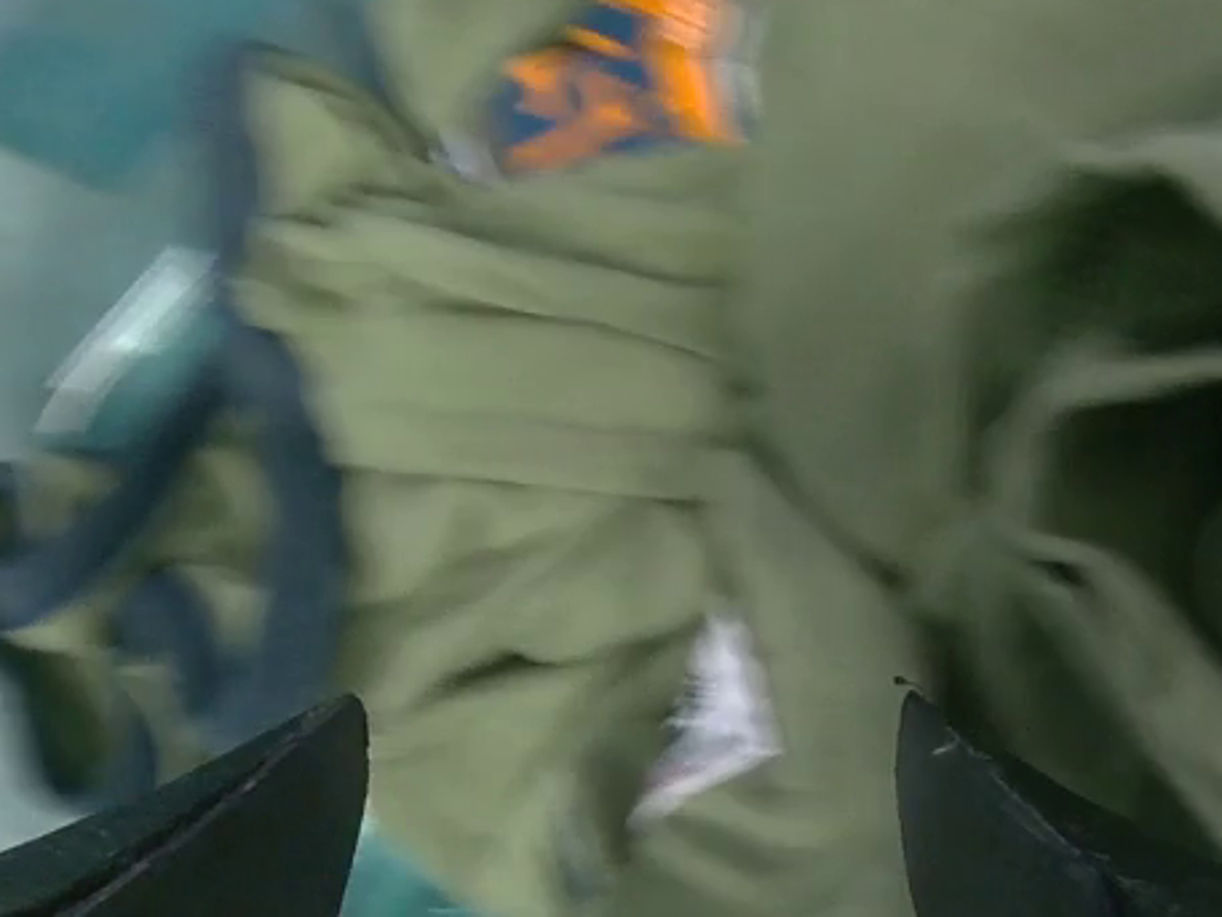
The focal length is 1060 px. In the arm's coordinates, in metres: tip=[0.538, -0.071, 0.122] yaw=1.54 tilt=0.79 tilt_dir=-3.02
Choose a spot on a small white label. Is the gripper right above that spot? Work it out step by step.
Small white label: pixel (723, 723)
Spot straight below the gripper: (686, 659)
Gap right in the image: about 0.009 m
Gap up in the image: about -0.009 m
Image right, in the arm's axes = (cos(yaw), sin(yaw)) = (cos(1.54), sin(1.54)) = (0.031, 1.000)
Image up, in the arm's axes = (-sin(yaw), cos(yaw)) = (-1.000, 0.031)
Move = gap right * image right + gap up * image up = 0.009 * (0.031, 1.000) + (-0.009) * (-1.000, 0.031) = (0.009, 0.009) m
New position = tip + move = (0.538, -0.071) + (0.009, 0.009) = (0.547, -0.062) m
Distance to move = sqrt(0.009^2 + 0.009^2) = 0.013 m
Lined up (within 0.02 m)? 0.013 < 0.02, so yes
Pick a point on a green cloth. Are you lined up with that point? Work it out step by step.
Green cloth: pixel (1012, 386)
Spot straight below the gripper: (686, 659)
Gap right in the image: about 0.049 m
Gap up in the image: about 0.045 m
Image right, in the arm's axes = (cos(yaw), sin(yaw)) = (cos(1.54), sin(1.54)) = (0.031, 1.000)
Image up, in the arm's axes = (-sin(yaw), cos(yaw)) = (-1.000, 0.031)
Move = gap right * image right + gap up * image up = 0.049 * (0.031, 1.000) + 0.045 * (-1.000, 0.031) = (-0.043, 0.050) m
New position = tip + move = (0.538, -0.071) + (-0.043, 0.050) = (0.495, -0.021) m
Distance to move = sqrt((-0.043)^2 + 0.050^2) = 0.066 m
Lined up (within 0.02 m)? 0.066 >= 0.02, so no
